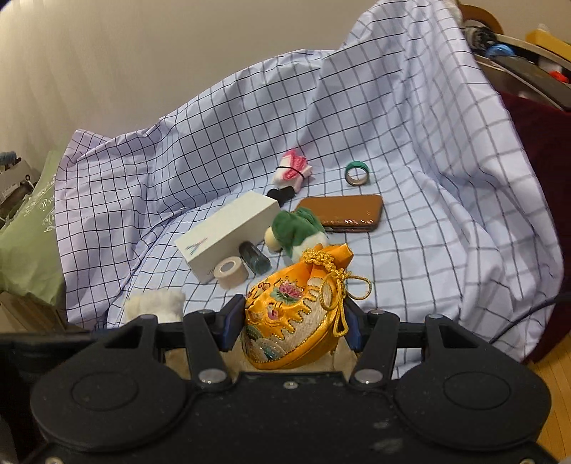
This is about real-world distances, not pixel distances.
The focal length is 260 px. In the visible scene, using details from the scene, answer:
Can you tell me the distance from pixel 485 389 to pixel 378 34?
0.591 m

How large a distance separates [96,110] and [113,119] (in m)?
0.077

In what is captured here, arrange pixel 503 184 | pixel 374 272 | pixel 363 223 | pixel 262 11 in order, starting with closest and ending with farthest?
pixel 503 184 < pixel 374 272 < pixel 363 223 < pixel 262 11

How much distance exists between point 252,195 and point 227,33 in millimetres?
412

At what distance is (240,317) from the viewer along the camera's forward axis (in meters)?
0.110

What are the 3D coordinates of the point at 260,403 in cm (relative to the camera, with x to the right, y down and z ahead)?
(-0.7, 3.6, 4.7)

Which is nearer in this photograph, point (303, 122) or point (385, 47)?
point (385, 47)

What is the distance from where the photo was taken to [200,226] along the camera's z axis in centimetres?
46.4

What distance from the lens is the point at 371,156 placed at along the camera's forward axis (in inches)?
21.36

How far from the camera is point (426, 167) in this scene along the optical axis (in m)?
0.439

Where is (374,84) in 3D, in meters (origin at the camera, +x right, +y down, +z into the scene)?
(0.168, -0.308, 0.465)

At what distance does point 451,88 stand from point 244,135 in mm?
461

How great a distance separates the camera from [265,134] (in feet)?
1.944

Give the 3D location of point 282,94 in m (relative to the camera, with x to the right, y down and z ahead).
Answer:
(-0.024, -0.314, 0.539)

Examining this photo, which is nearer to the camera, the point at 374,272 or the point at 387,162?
the point at 374,272

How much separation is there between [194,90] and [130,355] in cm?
67.6

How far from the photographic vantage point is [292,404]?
47mm

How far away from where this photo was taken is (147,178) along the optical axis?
2.123ft

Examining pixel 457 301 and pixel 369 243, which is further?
pixel 369 243

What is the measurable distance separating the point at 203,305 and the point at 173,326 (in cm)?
31.5

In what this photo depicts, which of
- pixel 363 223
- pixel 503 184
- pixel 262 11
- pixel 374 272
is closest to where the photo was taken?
pixel 503 184

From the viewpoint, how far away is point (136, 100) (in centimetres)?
56.6

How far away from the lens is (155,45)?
0.483 meters
